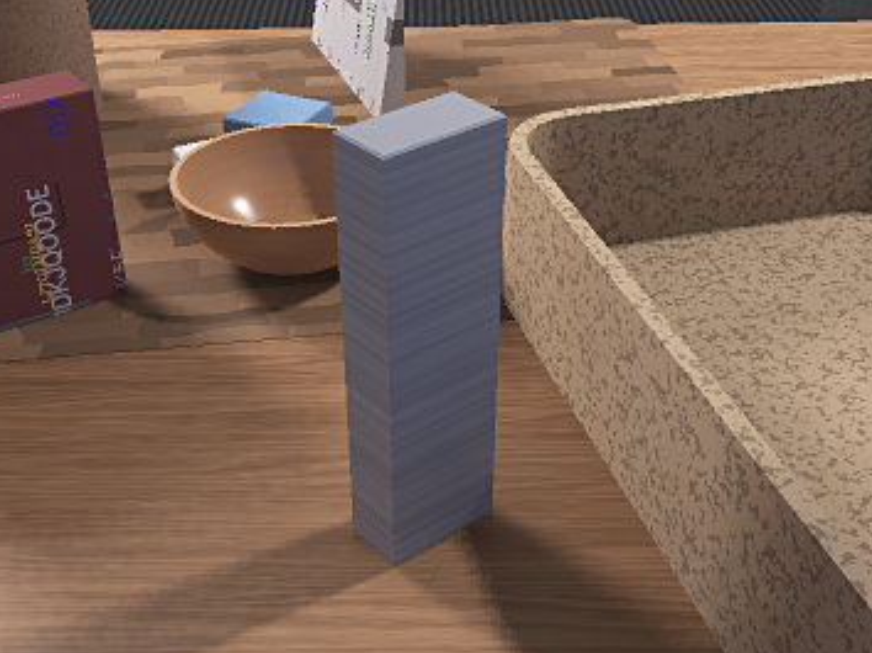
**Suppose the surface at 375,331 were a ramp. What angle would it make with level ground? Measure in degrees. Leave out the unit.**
90

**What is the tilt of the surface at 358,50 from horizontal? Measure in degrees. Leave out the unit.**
80

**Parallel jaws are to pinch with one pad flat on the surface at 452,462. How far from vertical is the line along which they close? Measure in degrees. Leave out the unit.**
90

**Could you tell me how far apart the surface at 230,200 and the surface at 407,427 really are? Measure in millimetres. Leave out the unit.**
248

